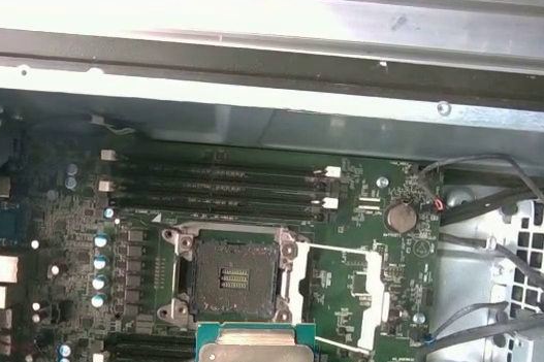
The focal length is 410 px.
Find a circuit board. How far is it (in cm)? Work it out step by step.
Location: (345, 207)
Endpoints: (27, 281), (432, 281)
Apparent size = 432 - 27 = 405 px
Physical size ≈ 28.7 cm
Distance = focal length * physical size / apparent size = 410 * 28.7 / 405 = 29.1 cm
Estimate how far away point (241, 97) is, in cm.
13.5
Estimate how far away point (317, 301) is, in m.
0.292
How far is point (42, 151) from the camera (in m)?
0.282
